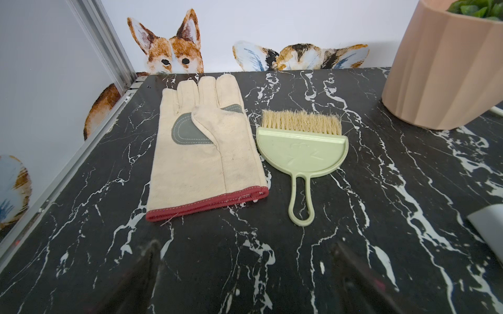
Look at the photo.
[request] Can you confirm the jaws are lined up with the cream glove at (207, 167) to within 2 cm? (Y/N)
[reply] N.
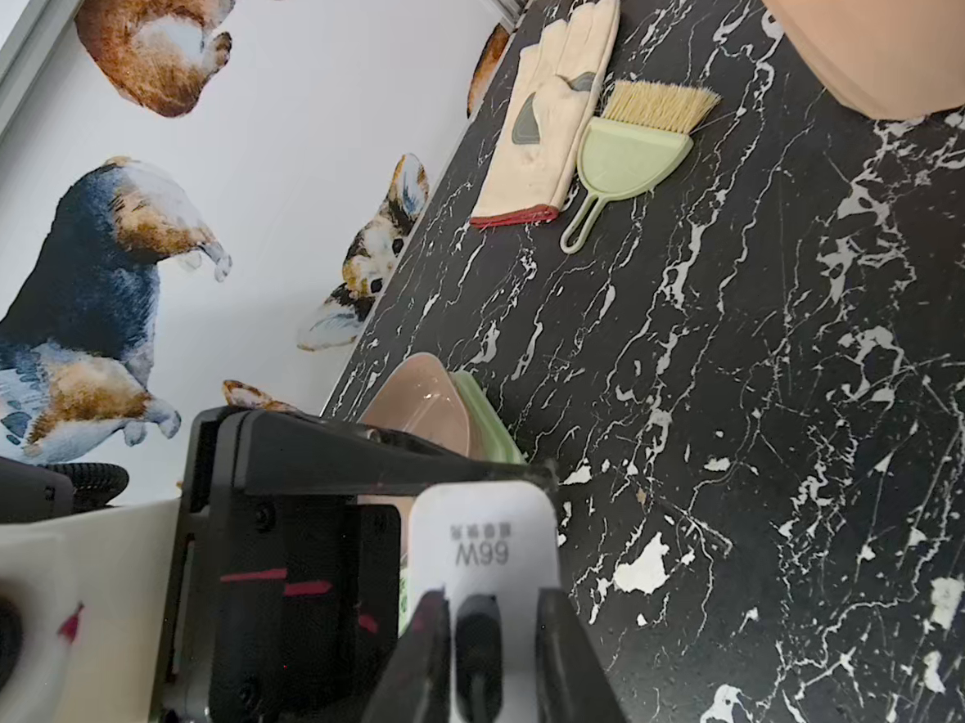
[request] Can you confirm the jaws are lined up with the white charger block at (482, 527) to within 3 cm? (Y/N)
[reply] Y.
